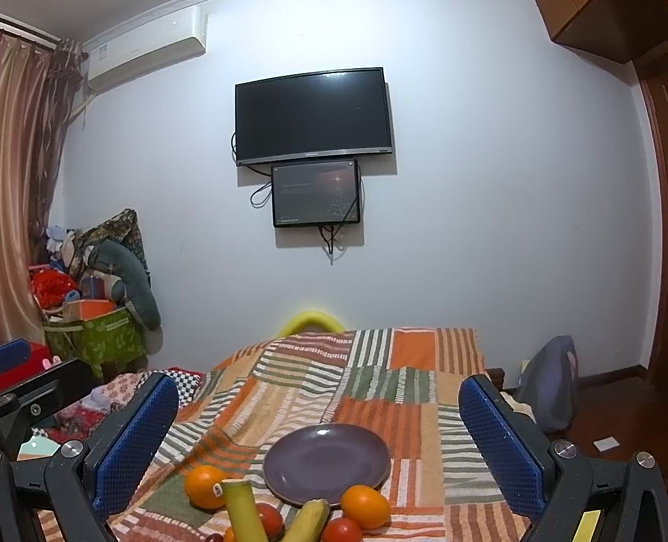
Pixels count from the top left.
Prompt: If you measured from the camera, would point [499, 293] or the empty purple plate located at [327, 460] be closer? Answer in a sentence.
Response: Looking at point [499, 293] and the empty purple plate located at [327, 460], what sits nearer the lens is the empty purple plate located at [327, 460].

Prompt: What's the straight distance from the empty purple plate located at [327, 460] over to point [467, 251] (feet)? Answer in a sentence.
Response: The distance separating the empty purple plate located at [327, 460] and point [467, 251] is roughly 4.2 feet.

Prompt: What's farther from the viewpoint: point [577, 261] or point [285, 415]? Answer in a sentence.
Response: As for point [577, 261] and point [285, 415], the farther away is point [577, 261].

